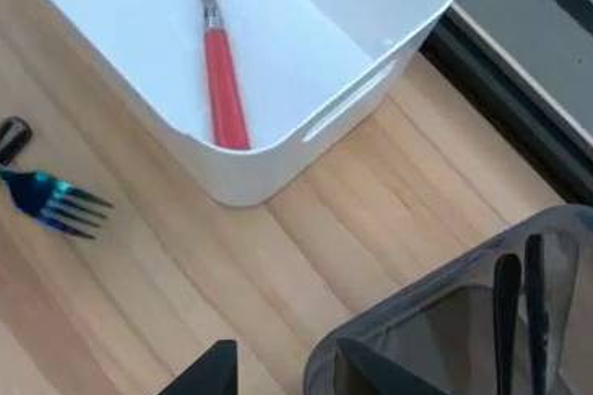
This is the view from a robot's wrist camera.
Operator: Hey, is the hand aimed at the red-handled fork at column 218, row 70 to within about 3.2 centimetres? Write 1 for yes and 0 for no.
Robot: 0
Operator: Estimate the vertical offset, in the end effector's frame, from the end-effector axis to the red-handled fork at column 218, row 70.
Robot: It's 55 millimetres up in the gripper's frame.
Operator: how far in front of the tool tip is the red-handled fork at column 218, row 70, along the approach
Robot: Looks like 213 millimetres.
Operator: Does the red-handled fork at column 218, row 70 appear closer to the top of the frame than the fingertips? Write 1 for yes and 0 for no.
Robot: 1.
